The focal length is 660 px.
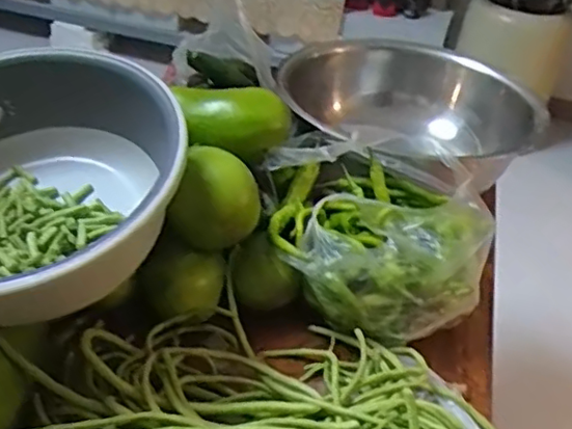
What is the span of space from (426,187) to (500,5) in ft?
4.625

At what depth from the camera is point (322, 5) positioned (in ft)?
6.991

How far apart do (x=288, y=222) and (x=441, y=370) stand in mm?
219

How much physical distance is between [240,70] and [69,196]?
0.434 meters

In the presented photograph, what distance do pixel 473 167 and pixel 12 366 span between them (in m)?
0.559

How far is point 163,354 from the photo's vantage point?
58.9 centimetres

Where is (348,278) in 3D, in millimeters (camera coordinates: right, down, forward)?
(61, 63, 656)

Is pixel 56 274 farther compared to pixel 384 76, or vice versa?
pixel 384 76

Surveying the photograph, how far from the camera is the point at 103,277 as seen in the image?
52.5 centimetres

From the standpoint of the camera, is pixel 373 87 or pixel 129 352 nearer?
pixel 129 352

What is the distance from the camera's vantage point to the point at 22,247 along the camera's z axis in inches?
23.16

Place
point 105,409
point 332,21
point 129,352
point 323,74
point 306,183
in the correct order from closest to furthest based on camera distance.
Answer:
point 105,409, point 129,352, point 306,183, point 323,74, point 332,21

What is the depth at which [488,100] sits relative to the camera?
0.948m

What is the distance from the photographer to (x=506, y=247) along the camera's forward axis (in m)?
2.464

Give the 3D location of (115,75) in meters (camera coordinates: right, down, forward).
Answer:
(-0.170, -0.139, 0.654)

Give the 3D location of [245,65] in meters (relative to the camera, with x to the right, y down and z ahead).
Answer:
(-0.061, -0.224, 0.999)

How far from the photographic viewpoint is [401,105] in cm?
103.9

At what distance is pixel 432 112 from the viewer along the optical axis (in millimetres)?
1032

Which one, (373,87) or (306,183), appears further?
(373,87)

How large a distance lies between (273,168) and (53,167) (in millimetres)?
241

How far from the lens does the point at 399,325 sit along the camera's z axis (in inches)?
26.76

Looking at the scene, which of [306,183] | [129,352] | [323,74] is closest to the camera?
[129,352]

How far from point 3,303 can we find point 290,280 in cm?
29.3
